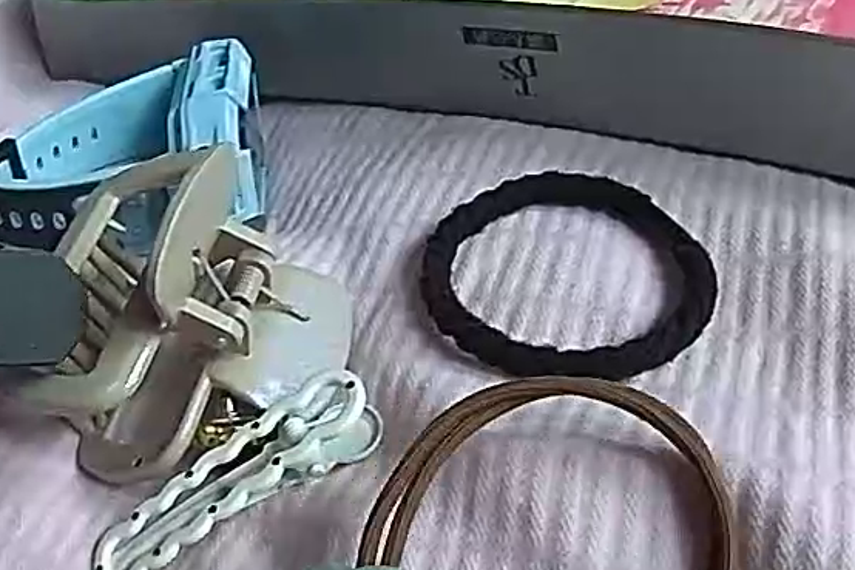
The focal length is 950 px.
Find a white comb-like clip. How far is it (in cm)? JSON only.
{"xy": [329, 425], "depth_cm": 15.7}
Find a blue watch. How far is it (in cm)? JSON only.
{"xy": [11, 195], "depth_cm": 20.0}
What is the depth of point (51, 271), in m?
0.149
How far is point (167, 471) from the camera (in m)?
0.165
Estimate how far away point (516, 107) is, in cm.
21.8
